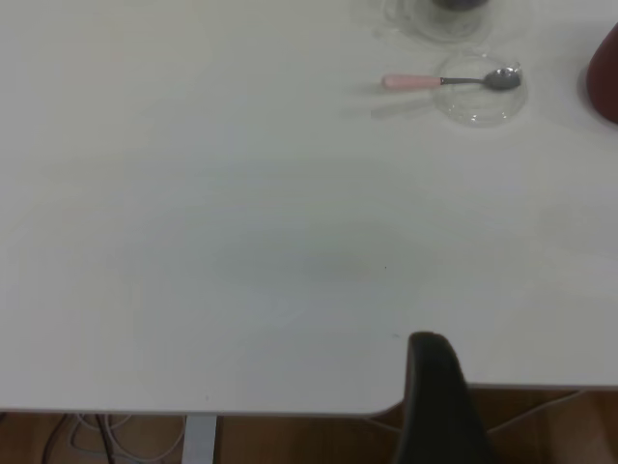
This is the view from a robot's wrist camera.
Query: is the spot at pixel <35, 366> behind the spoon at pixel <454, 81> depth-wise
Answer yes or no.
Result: No
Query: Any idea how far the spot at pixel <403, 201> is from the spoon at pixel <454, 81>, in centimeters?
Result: It's about 14.1 centimeters.
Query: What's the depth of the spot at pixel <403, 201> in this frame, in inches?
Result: 20.5 inches or so.
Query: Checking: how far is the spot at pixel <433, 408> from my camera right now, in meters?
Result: About 0.093 meters.
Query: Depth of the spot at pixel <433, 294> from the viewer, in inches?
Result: Maybe 19.1 inches.
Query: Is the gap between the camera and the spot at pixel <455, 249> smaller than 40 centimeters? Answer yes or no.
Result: No
